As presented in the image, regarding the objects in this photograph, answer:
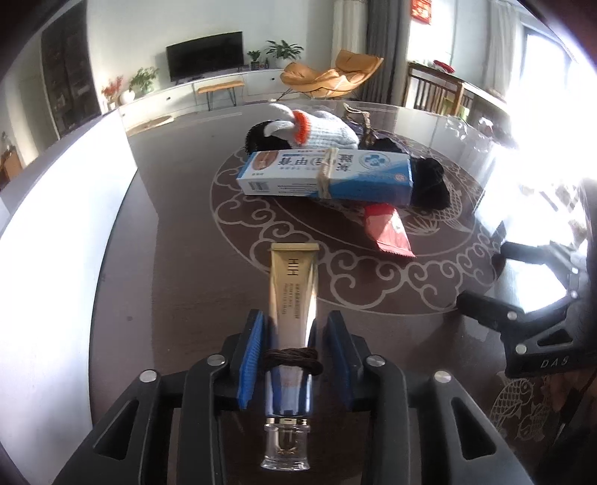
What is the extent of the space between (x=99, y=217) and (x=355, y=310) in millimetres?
228

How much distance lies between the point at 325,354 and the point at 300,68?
2385 mm

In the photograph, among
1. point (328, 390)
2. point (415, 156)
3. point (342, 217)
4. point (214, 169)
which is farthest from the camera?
point (415, 156)

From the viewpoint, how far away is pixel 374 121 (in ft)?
1.190

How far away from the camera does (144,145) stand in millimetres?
318

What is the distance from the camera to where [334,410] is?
97mm

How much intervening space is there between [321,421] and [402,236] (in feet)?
0.434

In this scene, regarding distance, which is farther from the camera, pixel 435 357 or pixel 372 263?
pixel 372 263

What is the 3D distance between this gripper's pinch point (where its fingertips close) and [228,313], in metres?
0.038

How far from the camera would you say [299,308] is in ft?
0.387

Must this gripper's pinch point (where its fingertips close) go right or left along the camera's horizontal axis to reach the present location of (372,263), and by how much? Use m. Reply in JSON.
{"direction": "right", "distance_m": 0.056}

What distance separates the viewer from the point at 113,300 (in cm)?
13.2

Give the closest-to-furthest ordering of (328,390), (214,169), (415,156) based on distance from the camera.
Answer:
(328,390)
(214,169)
(415,156)

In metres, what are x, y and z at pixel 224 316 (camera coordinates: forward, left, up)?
(0.130, 0.040, -0.034)

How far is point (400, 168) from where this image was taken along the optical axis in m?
0.144

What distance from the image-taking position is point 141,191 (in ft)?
0.712

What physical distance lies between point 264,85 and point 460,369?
284.9 centimetres

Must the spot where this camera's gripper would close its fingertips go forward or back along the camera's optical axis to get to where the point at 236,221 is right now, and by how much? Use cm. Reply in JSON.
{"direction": "forward", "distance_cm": 5.0}

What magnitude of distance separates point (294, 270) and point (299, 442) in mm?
93

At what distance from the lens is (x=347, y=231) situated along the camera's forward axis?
0.173m

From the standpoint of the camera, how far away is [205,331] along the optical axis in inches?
4.87

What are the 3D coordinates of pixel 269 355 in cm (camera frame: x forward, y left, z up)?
(9.5, 1.0, -4.3)

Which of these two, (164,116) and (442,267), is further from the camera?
(164,116)

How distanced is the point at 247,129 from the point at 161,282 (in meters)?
0.280

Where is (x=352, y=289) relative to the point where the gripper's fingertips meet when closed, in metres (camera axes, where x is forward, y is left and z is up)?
(0.011, -0.038, 0.015)

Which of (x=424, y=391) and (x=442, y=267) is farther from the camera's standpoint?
(x=442, y=267)

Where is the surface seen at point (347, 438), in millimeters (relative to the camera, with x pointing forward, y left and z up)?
(87, -28, -90)
